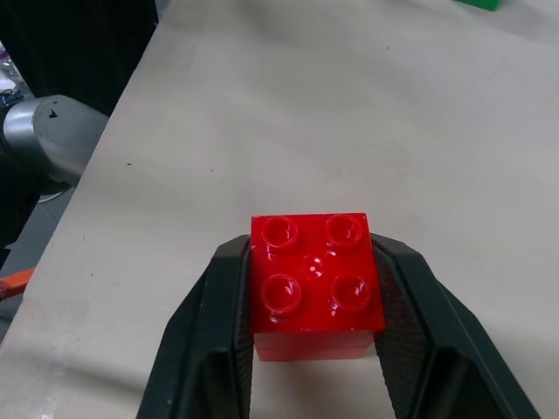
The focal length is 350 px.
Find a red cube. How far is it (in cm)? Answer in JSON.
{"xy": [315, 290], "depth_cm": 8.0}
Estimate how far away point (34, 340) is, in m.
0.106
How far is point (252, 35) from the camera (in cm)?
20.1
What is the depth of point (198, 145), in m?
0.151
